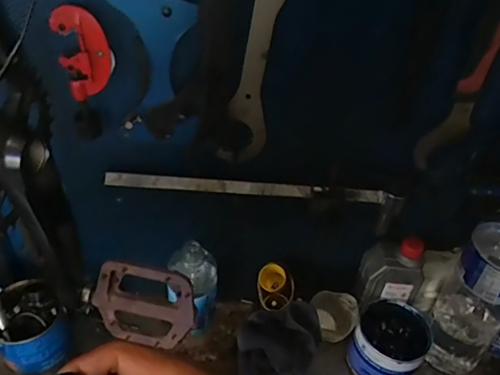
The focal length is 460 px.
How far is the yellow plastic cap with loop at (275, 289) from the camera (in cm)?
69.6
